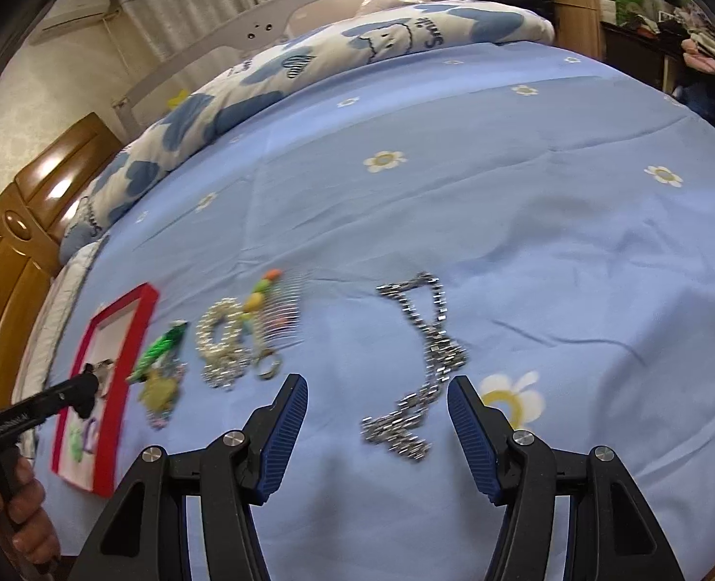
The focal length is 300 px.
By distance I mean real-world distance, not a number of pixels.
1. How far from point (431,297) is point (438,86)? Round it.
19 inches.
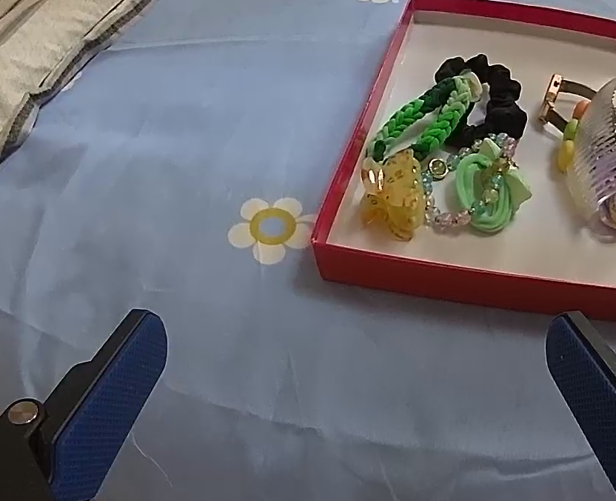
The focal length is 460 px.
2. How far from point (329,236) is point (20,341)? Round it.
8 inches.
